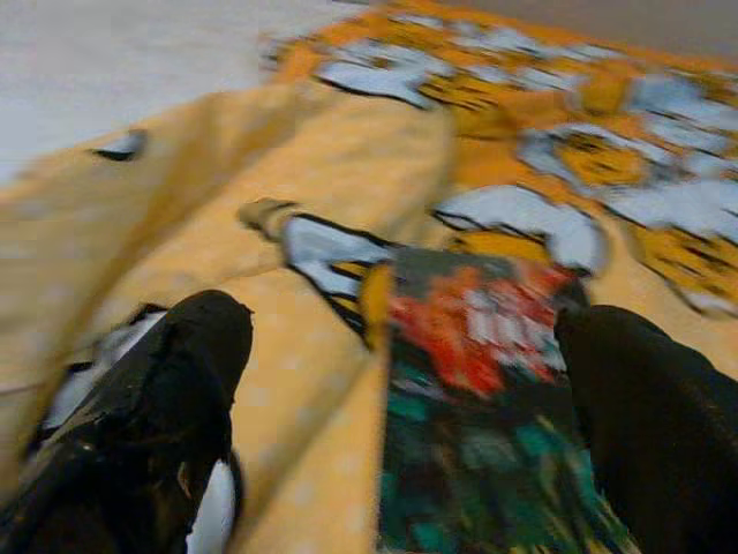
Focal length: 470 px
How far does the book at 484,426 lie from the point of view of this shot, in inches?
9.9
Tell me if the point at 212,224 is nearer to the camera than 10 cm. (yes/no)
no
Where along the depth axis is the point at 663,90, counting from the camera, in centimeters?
74.3
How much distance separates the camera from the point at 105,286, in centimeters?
28.3
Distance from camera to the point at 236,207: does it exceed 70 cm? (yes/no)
no
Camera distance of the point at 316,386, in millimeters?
249
